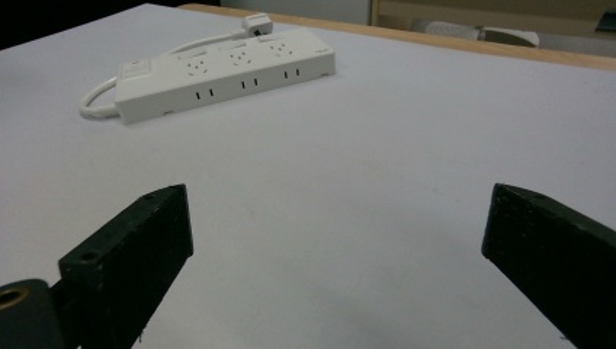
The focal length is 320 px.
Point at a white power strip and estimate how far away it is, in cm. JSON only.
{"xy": [167, 83], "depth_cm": 28.9}
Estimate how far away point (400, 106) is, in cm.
27.9
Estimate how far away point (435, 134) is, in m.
0.247
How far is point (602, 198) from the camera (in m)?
0.189
